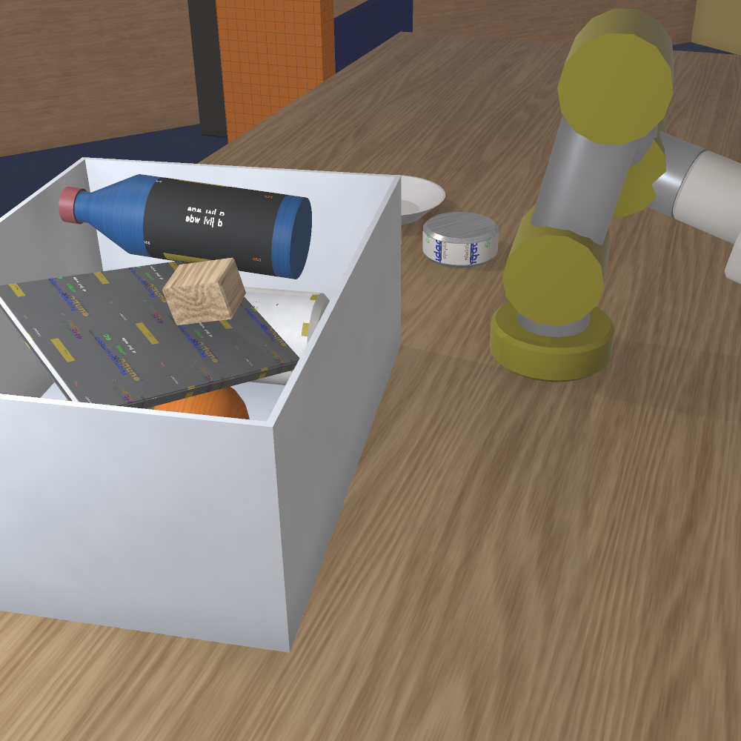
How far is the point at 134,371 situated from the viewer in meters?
0.714

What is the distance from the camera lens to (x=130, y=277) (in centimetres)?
79.3

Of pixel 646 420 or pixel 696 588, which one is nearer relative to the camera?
pixel 696 588

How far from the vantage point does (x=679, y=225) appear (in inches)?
47.65

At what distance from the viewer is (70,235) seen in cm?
91.4

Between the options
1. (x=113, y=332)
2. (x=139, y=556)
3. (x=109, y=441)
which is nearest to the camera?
(x=109, y=441)

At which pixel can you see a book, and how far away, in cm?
(137, 339), 74.2 cm

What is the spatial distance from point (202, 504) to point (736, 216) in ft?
1.771

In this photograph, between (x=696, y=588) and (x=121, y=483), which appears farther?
(x=696, y=588)

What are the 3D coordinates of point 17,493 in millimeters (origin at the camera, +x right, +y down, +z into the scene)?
(-213, 74, 608)

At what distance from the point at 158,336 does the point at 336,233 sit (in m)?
0.229

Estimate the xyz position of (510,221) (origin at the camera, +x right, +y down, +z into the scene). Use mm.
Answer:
(170, -181, 1227)

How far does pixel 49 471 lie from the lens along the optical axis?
59.4 cm

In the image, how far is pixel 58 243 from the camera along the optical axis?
89.4cm

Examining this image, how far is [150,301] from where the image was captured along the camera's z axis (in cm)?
78.1

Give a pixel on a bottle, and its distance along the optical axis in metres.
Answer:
(198, 222), 0.802 metres

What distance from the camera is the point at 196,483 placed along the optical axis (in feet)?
1.888

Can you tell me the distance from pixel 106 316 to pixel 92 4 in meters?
2.845

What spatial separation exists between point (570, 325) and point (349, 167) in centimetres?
59.8
